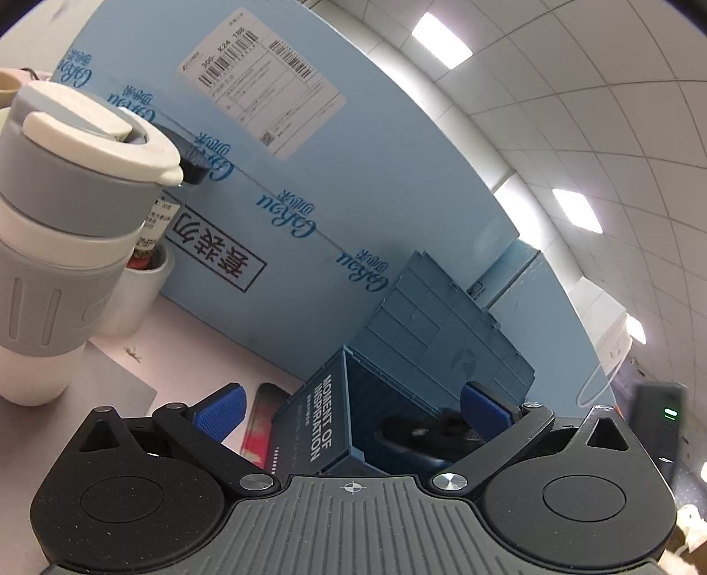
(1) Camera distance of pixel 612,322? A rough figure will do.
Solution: 0.39 metres
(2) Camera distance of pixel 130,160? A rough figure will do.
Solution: 0.07 metres
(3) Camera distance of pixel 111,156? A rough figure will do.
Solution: 0.07 metres
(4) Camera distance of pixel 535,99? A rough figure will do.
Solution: 2.08 metres
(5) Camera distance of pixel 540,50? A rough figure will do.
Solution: 1.49 metres
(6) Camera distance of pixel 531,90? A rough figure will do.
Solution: 2.01 metres
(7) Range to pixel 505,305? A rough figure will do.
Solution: 0.31 metres
